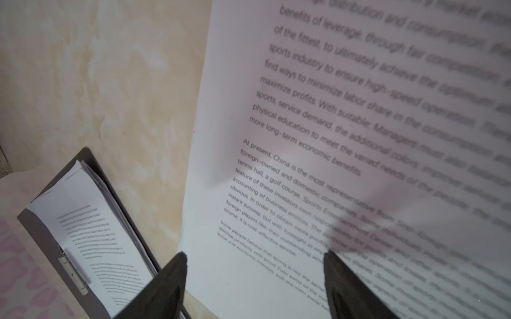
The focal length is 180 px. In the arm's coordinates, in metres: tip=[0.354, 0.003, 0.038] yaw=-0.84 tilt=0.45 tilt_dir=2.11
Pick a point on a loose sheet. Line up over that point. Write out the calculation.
Loose sheet: at (276, 138)
Where the gripper would land: (268, 229)
Error right in the picture ≈ 0.002 m
Error up in the picture ≈ 0.056 m
Picture right, in the arm's axes = (cos(yaw), sin(yaw)) = (cos(-0.84), sin(-0.84)) = (0.667, -0.745)
Picture up, in the arm's axes = (-sin(yaw), cos(yaw)) = (0.745, 0.667)
Move = error right × picture right + error up × picture up = 0.002 × (0.667, -0.745) + 0.056 × (0.745, 0.667) = (0.043, 0.036) m
Goal = tip + move = (0.354, 0.003) + (0.043, 0.036) = (0.397, 0.039) m
Length of the move = √(0.043² + 0.036²) = 0.056 m
Already lined up (within 0.02 m)? 0.056 ≥ 0.02, so no
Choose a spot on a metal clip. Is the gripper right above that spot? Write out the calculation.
Metal clip: at (73, 272)
Where the gripper would land: (268, 229)
Error right in the picture ≈ -0.321 m
Error up in the picture ≈ -0.185 m
Picture right, in the arm's axes = (cos(yaw), sin(yaw)) = (cos(-0.84), sin(-0.84)) = (0.667, -0.745)
Picture up, in the arm's axes = (-sin(yaw), cos(yaw)) = (0.745, 0.667)
Move = error right × picture right + error up × picture up = -0.321 × (0.667, -0.745) + (-0.185) × (0.745, 0.667) = (-0.352, 0.116) m
Goal = tip + move = (0.354, 0.003) + (-0.352, 0.116) = (0.002, 0.119) m
Length of the move = √((-0.352)² + 0.116²) = 0.371 m
Lined up (within 0.02 m)? 0.371 ≥ 0.02, so no
